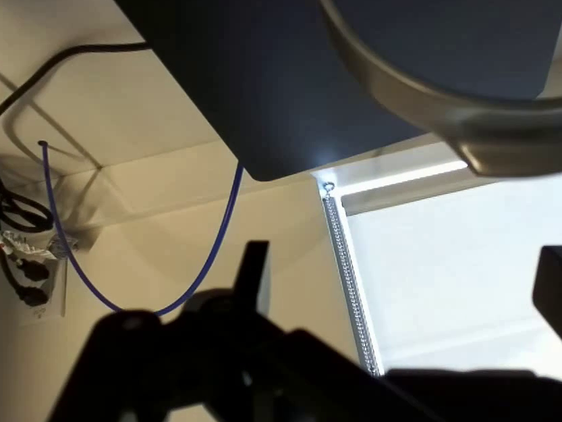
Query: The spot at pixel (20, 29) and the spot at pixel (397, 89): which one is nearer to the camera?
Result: spot at pixel (397, 89)
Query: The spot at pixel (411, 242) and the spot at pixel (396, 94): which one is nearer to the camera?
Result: spot at pixel (396, 94)
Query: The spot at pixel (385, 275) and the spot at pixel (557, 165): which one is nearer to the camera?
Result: spot at pixel (557, 165)
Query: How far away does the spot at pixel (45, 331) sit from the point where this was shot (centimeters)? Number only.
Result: 74.3
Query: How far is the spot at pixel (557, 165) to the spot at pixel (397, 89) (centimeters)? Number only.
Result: 5.2
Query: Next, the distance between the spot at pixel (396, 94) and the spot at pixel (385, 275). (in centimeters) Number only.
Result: 67.2
